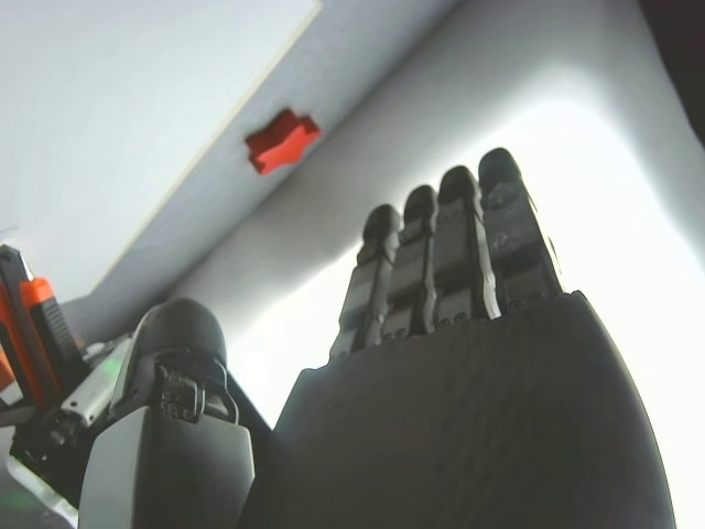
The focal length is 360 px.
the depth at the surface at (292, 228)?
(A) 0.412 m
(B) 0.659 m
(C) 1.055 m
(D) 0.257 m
(A)
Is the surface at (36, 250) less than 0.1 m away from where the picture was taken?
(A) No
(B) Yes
(A)
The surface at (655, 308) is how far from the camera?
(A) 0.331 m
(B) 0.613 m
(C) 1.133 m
(A)
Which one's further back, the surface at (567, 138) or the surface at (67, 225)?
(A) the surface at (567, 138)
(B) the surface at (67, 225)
(A)
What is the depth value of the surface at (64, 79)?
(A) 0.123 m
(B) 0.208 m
(A)
